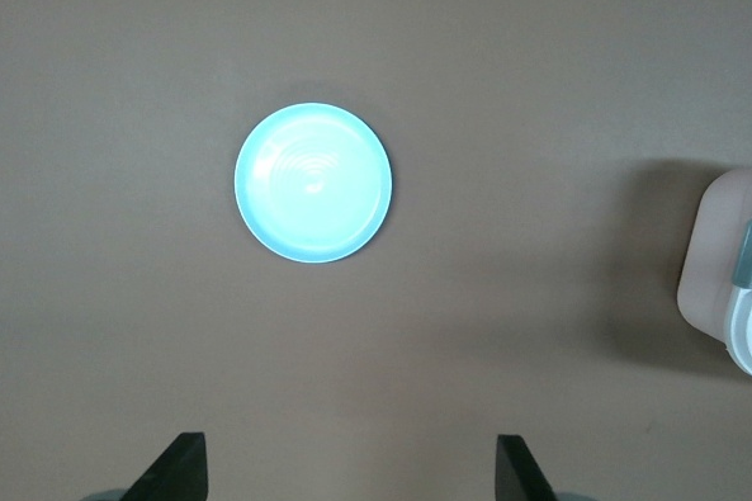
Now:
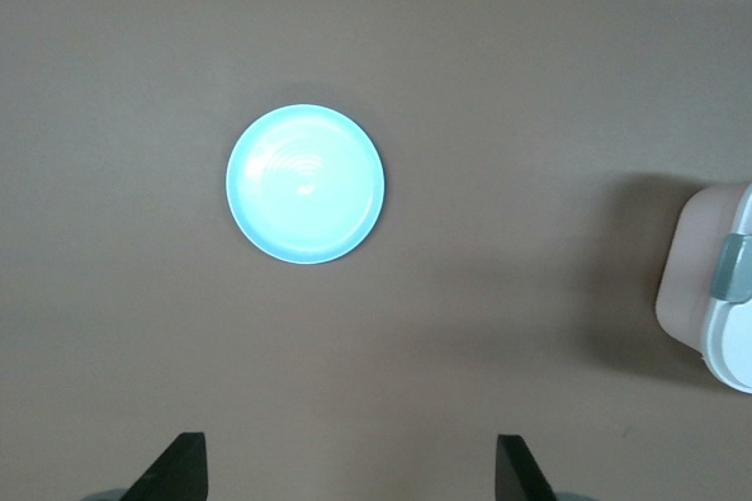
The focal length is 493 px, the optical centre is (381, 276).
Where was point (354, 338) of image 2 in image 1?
[367, 336]
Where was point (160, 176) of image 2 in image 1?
[170, 180]
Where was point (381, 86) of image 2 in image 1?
[386, 81]
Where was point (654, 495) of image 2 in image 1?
[682, 491]
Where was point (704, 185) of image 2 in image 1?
[726, 169]
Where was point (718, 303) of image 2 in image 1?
[741, 292]
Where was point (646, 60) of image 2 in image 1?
[660, 41]
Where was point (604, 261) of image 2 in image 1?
[621, 252]
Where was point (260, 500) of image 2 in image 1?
[278, 499]
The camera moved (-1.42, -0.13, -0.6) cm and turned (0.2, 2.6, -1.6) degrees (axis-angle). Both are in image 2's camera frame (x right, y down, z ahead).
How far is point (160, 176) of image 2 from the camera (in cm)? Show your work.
In image 1: (170, 180)
Lens distortion: small
With the camera's turn undone = (170, 180) rotated by (-0.2, -2.6, 1.6) degrees = (146, 174)
Disparity in x = 146 − 160 = -14 px
Pixels from centre = 146 − 381 = -235 px
Depth = (focal length × move right − pixels from centre × move ahead) / disparity = (493 × (-1.42) − (-235) × (-0.6)) / (-14) = (-700.06 − 141) / (-14) = -841.06 / (-14) = 60.1 cm
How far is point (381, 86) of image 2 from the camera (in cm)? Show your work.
In image 1: (386, 81)
Lens distortion: small
With the camera's turn undone = (386, 81) rotated by (-0.2, -2.6, 1.6) degrees = (369, 83)
Disparity in x = 369 − 381 = -12 px
Pixels from centre = 369 − 381 = -12 px
Depth = (focal length × move right − pixels from centre × move ahead) / disparity = (493 × (-1.42) − (-12) × (-0.6)) / (-12) = (-700.06 − 7.2) / (-12) = -707.26 / (-12) = 58.9 cm
